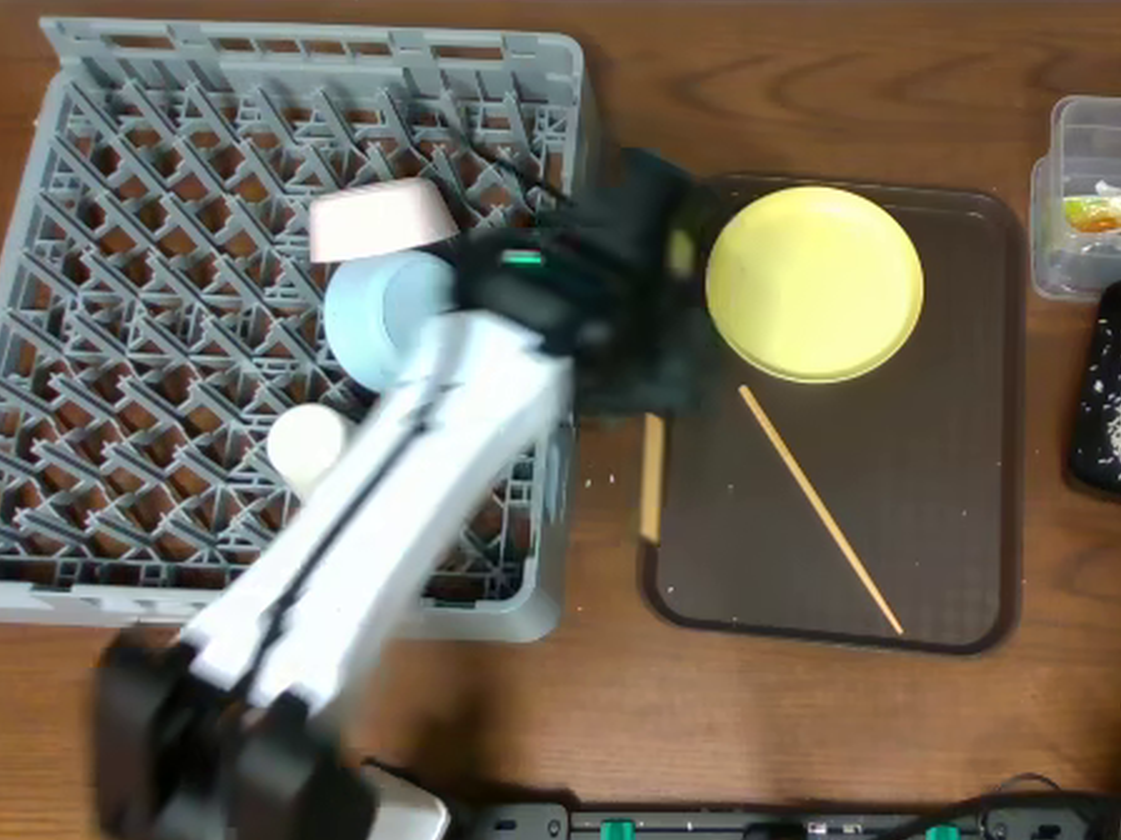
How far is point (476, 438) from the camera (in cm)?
47.9
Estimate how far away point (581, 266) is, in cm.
52.3
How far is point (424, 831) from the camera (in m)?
0.657
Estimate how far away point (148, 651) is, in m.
0.412
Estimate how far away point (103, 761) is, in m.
0.423
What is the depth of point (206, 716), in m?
0.474
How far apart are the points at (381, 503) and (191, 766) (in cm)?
12.8
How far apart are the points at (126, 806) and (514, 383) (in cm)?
21.9
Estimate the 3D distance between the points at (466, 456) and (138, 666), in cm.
14.3
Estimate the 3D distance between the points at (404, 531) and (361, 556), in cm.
1.9
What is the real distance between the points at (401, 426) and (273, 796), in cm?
14.9
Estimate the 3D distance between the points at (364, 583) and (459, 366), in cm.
10.1
